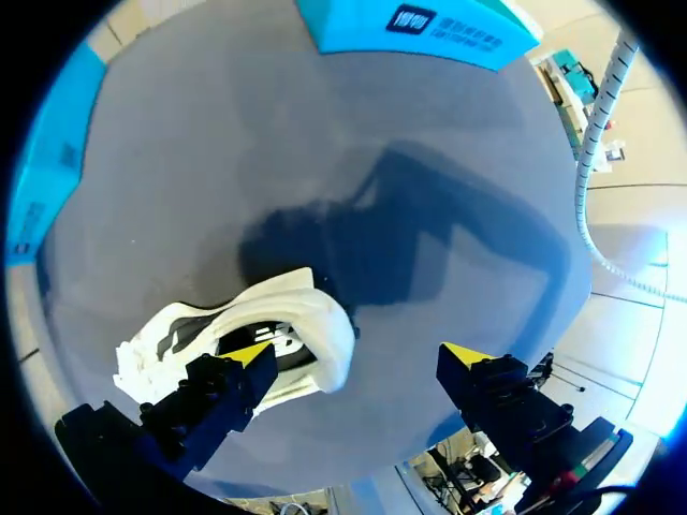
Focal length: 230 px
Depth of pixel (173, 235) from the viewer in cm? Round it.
18 centimetres.
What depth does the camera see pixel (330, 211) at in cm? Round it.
22 centimetres.
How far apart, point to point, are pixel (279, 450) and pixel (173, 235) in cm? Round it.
31 centimetres.
